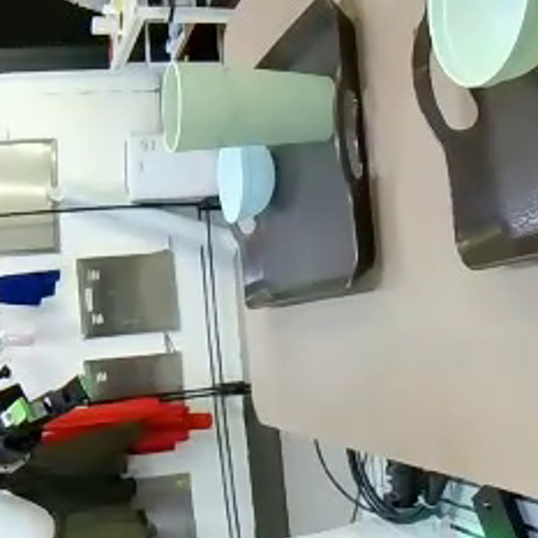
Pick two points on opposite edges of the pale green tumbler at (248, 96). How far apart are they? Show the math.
Real span ≈ 7.0 cm
Edges: (248, 70), (248, 144)
Span in pixels = 144 - 70 = 74 px
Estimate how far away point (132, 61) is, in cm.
351.6
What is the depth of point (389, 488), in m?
1.051
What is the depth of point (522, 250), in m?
0.514
